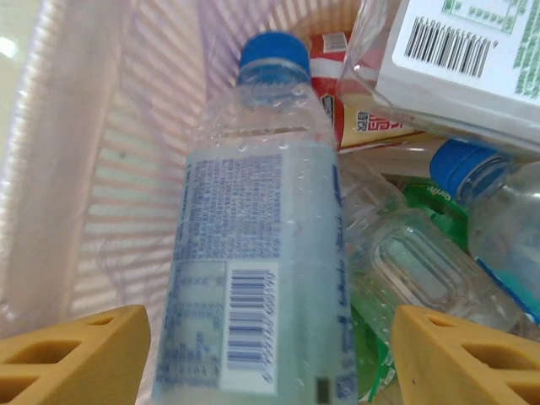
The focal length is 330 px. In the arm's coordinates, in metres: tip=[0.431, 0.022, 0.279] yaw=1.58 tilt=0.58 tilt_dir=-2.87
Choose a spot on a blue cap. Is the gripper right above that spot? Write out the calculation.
Blue cap: pixel (274, 49)
Spot straight below the gripper: (270, 320)
Offset right in the image ≈ -0.004 m
Offset up in the image ≈ 0.100 m
Image right, in the arm's axes = (cos(yaw), sin(yaw)) = (cos(1.58), sin(1.58)) = (-0.009, 1.000)
Image up, in the arm's axes = (-sin(yaw), cos(yaw)) = (-1.000, -0.009)
Move = offset right × image right + offset up × image up = -0.004 × (-0.009, 1.000) + 0.100 × (-1.000, -0.009) = (-0.100, -0.005) m
Target = tip + move = (0.431, 0.022) + (-0.100, -0.005) = (0.331, 0.017) m
Length of the move = √((-0.100)² + (-0.005)²) = 0.100 m
Lined up (within 0.02 m)? 0.100 ≥ 0.02, so no
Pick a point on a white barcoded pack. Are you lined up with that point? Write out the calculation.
White barcoded pack: pixel (472, 51)
Spot straight below the gripper: (270, 320)
Offset right in the image ≈ 0.067 m
Offset up in the image ≈ 0.086 m
Image right, in the arm's axes = (cos(yaw), sin(yaw)) = (cos(1.58), sin(1.58)) = (-0.009, 1.000)
Image up, in the arm's axes = (-sin(yaw), cos(yaw)) = (-1.000, -0.009)
Move = offset right × image right + offset up × image up = 0.067 × (-0.009, 1.000) + 0.086 × (-1.000, -0.009) = (-0.087, 0.066) m
Target = tip + move = (0.431, 0.022) + (-0.087, 0.066) = (0.344, 0.088) m
Length of the move = √((-0.087)² + 0.066²) = 0.109 m
Lined up (within 0.02 m)? 0.109 ≥ 0.02, so no
